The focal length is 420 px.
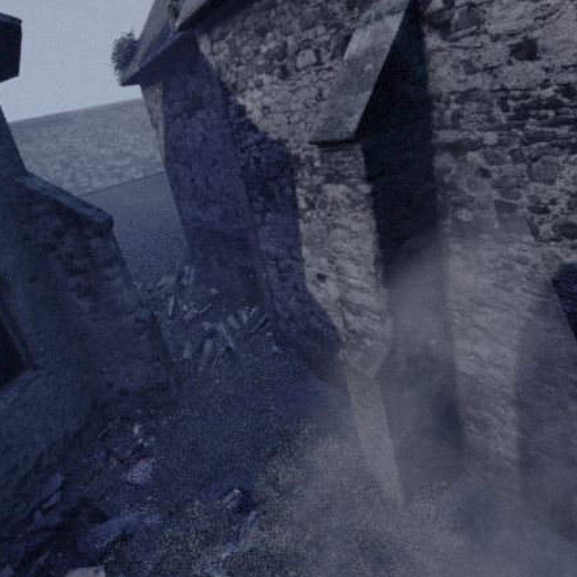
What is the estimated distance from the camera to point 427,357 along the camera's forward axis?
509 centimetres

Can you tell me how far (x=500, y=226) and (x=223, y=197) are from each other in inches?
299

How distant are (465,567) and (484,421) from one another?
1527 millimetres

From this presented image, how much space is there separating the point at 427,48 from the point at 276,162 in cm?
324

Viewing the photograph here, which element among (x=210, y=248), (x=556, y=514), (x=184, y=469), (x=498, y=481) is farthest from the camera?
(x=210, y=248)

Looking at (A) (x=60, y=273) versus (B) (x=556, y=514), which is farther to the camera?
(A) (x=60, y=273)

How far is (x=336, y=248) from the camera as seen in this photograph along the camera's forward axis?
15.2 ft

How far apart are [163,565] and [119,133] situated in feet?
110

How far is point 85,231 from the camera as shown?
6622 mm

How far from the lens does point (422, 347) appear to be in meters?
5.00

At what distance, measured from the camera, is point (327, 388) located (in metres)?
8.29

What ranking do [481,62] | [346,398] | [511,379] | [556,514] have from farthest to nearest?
[346,398] > [556,514] > [511,379] > [481,62]

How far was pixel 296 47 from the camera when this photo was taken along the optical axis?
523cm

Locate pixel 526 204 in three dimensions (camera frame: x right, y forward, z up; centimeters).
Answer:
(211, 379, 77)

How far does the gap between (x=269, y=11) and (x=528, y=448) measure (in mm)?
6261

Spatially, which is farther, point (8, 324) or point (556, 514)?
point (8, 324)

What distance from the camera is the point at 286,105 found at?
5893 mm

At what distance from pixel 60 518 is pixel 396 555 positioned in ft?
13.9

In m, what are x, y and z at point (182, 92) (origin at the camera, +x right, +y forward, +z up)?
(-2.69, 9.96, 4.97)

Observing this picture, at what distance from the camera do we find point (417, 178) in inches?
169

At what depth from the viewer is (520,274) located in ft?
13.6

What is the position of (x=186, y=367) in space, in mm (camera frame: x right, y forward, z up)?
(-2269, 9241, -1685)
